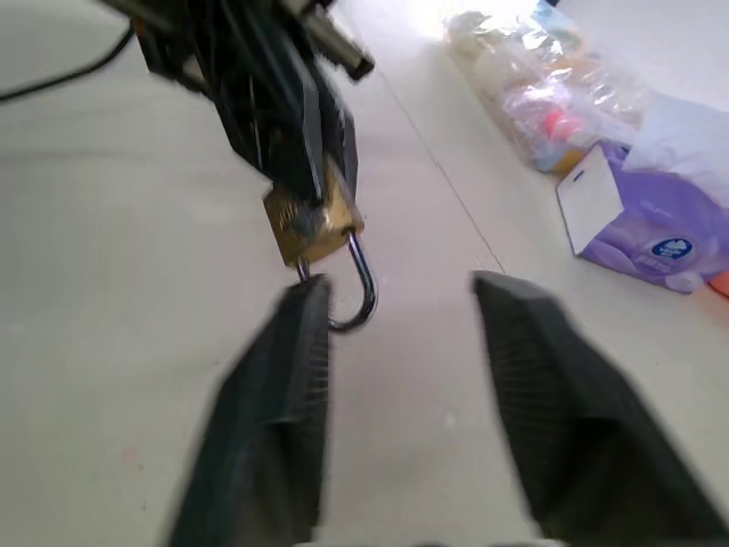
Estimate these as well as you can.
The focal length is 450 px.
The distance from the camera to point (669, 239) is 339 mm.
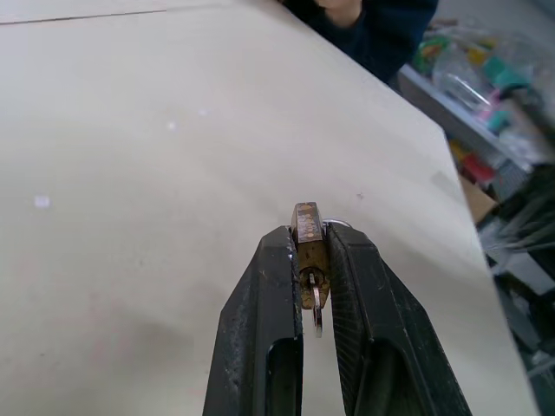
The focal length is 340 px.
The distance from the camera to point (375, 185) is 267 mm.
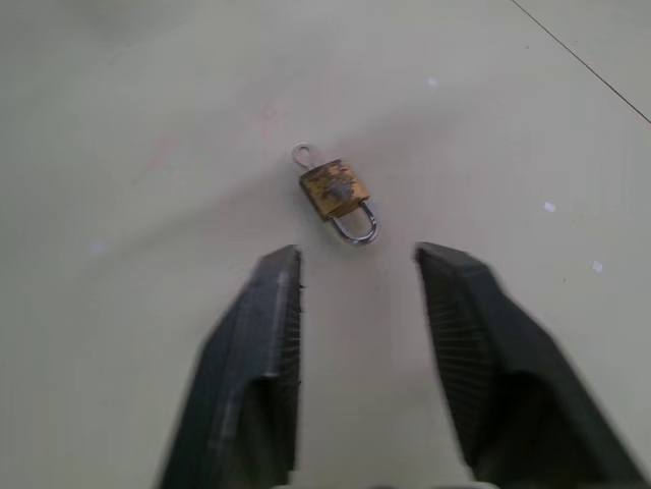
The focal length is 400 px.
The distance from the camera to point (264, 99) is 195 mm.
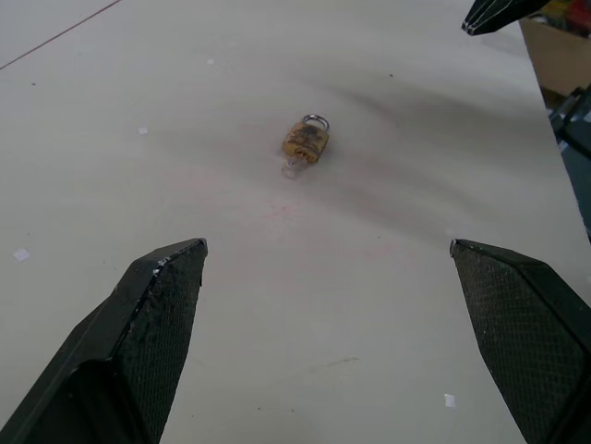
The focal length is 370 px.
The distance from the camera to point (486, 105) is 299 mm.
